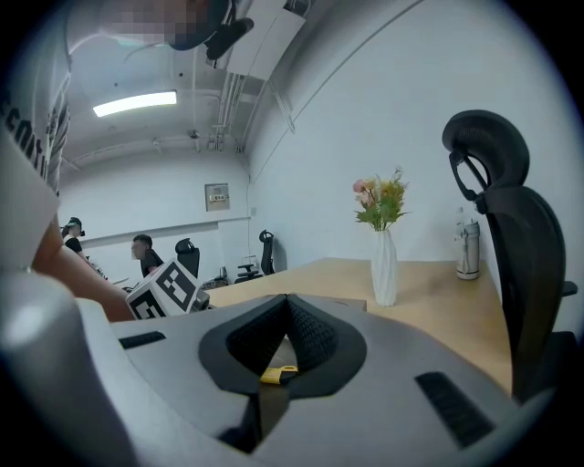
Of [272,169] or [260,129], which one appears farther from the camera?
[260,129]

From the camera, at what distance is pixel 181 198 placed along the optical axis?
2.164 m

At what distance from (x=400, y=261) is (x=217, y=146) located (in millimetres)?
3379

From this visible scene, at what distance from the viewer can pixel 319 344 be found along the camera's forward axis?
6.4 centimetres

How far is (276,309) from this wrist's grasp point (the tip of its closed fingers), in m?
0.019

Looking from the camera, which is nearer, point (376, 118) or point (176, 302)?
point (176, 302)

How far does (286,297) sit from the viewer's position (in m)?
0.102

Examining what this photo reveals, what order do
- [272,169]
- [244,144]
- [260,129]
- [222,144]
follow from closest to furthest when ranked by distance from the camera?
[272,169], [260,129], [222,144], [244,144]

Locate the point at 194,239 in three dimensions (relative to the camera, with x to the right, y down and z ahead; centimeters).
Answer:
(-180.8, 19.8, 230.1)

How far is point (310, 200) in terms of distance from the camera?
4.001 feet

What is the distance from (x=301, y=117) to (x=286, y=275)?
1413 mm

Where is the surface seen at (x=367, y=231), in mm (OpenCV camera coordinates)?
(477, 14, 793)

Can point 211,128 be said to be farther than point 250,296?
Yes

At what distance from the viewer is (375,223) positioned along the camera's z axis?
33.3 cm

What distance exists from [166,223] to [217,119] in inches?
83.93

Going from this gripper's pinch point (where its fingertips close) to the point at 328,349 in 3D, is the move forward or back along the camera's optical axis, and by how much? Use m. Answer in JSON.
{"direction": "back", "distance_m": 0.049}

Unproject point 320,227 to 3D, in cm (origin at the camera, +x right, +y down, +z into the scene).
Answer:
(25.8, -1.2, 116.0)

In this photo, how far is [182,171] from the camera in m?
2.189

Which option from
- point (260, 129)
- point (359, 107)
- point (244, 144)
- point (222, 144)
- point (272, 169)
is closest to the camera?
point (359, 107)

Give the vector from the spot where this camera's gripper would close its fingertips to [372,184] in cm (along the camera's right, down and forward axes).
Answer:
(21.3, -16.4, 20.0)

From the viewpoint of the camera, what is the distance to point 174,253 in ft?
6.900

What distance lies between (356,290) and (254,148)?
270.2 centimetres

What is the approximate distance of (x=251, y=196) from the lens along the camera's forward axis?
2.727 m

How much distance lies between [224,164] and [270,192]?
1555 millimetres

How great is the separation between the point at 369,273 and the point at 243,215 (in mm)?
2555

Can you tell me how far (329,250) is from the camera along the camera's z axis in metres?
1.107

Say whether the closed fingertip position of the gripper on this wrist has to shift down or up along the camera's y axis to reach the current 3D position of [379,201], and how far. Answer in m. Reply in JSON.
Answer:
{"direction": "up", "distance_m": 0.121}
